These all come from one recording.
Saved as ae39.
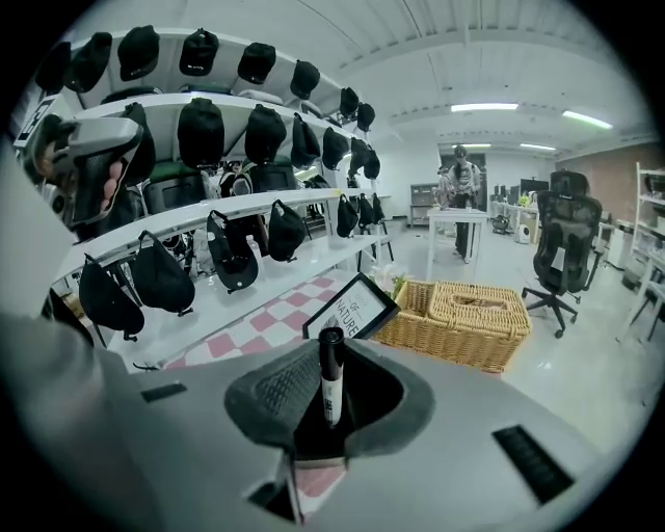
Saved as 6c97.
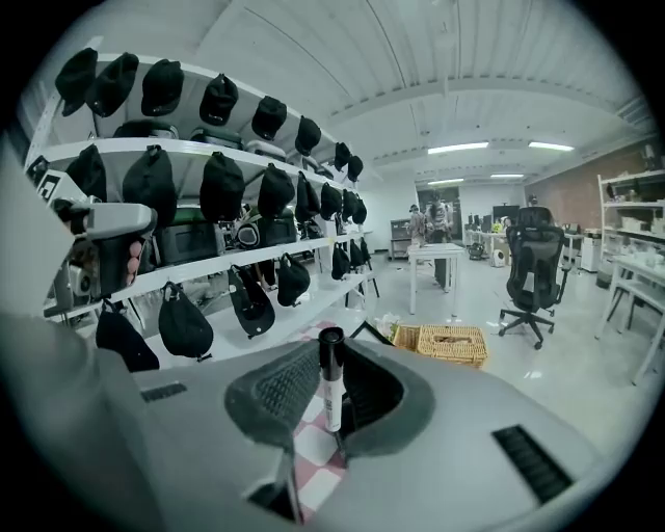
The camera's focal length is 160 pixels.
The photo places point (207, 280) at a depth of 2.36 m.
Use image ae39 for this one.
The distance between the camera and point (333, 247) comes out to 1.19 m.
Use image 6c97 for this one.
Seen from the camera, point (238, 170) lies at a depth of 0.42 m.
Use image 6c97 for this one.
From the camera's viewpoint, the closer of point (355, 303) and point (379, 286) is point (355, 303).
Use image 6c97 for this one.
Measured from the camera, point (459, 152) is 2.65 m away.
